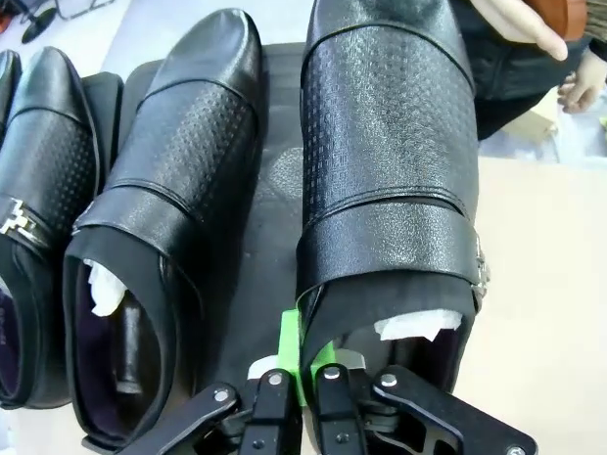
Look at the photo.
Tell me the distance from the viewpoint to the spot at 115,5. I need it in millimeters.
1698 millimeters

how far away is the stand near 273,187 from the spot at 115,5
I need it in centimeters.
232.2 centimeters

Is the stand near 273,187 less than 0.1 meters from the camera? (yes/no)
no

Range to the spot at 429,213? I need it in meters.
0.104 meters

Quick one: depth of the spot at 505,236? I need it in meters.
0.299 meters

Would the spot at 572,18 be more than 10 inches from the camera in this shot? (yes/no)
no

